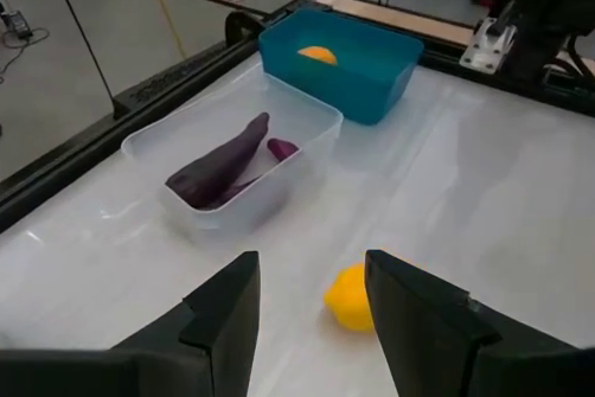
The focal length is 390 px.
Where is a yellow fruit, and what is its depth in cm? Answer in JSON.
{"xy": [346, 301], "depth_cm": 27.9}
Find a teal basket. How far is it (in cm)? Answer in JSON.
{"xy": [359, 84], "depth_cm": 44.0}
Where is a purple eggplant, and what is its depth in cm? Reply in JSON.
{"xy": [209, 174], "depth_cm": 35.2}
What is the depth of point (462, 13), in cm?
273.0
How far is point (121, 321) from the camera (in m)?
0.301
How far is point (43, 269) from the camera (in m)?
0.331
